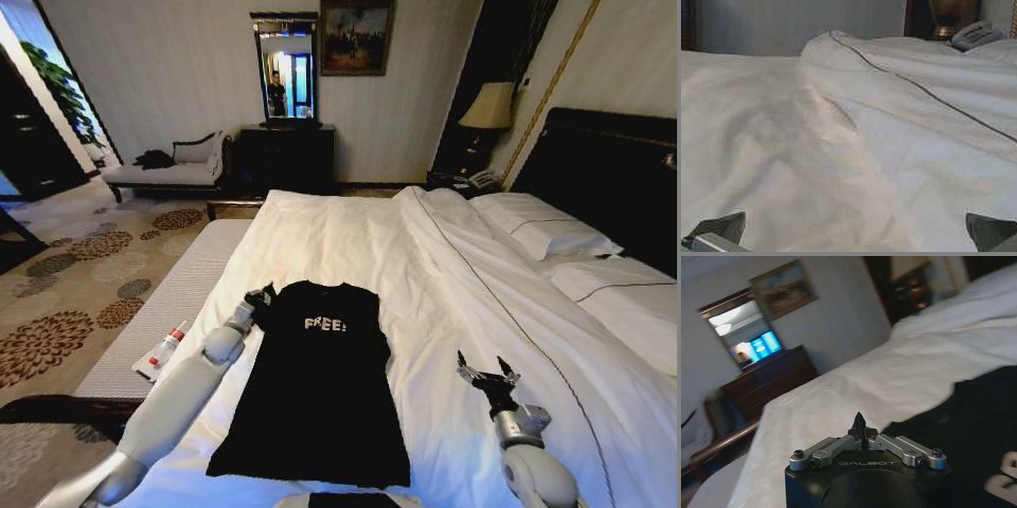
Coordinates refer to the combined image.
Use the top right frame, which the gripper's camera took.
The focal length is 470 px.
Q1. Along the viewing direction, how far away is point column 982, row 139 in cm?
A1. 49.2 centimeters

Q2. Along the viewing direction, how far away is point column 740, row 68 in cm?
A2. 115.9 centimeters

Q3. Along the viewing direction, how far away is point column 933, row 241 in cm?
A3. 37.8 centimeters

Q4. Along the viewing direction, how far away is point column 929, row 100 in cm?
A4. 64.4 centimeters

Q5. Along the viewing direction, how far away is point column 869, row 47 in cm?
A5. 113.7 centimeters

Q6. Along the viewing direction, how far away is point column 871, row 206 in cm?
A6. 51.4 centimeters

Q7. Point column 933, row 241 and point column 982, row 139: distance in cm?
A7. 15.5 centimeters

